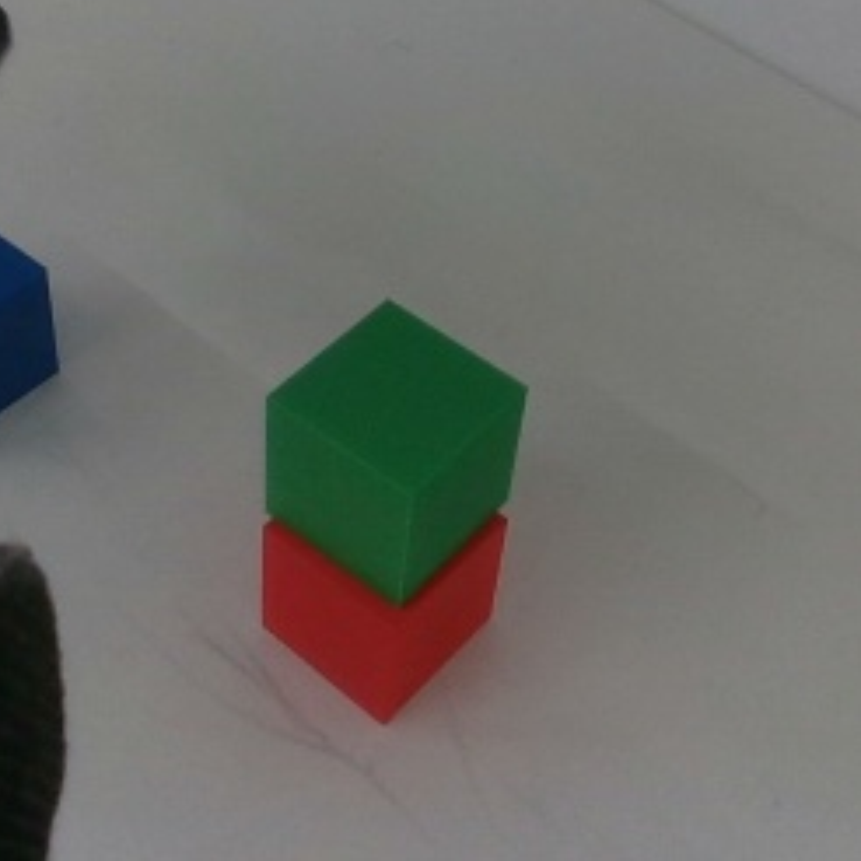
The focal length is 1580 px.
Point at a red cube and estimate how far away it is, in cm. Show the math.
Location: (379, 603)
Edge pixels: (264, 624), (488, 618)
Apparent size = √((488 - 264)² + (624 - 618)²) = 224 px
Real size ≈ 6.8 cm
Distance from the camera = focal length · real size / apparent size = 1580 · 6.8 / 224 = 48.0 cm
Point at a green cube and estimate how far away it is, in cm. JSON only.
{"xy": [393, 442], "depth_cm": 40.5}
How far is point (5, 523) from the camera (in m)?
0.503
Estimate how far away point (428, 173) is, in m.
0.640
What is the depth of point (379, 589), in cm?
43.4
